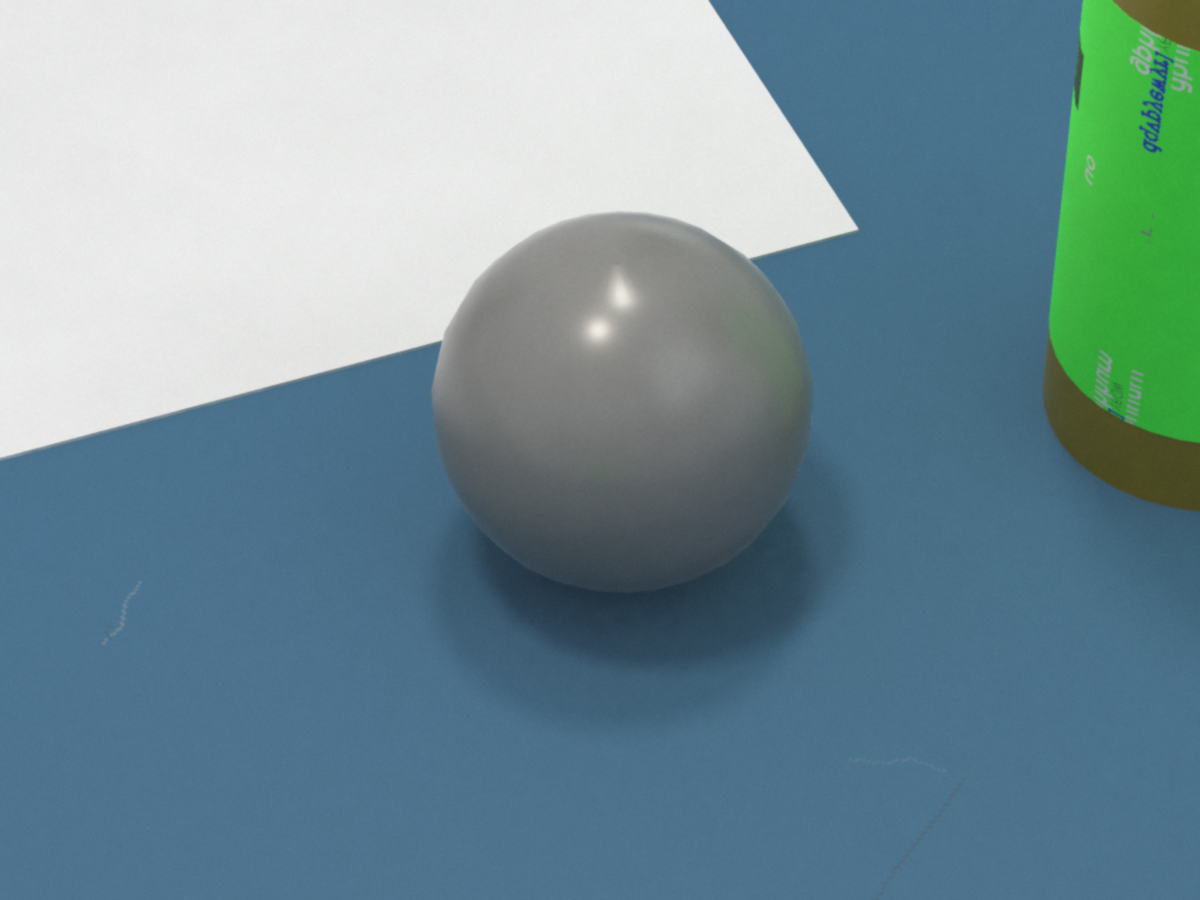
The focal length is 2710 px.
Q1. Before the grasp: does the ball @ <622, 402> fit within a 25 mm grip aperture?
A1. No.

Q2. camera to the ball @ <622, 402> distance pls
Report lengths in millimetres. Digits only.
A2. 376

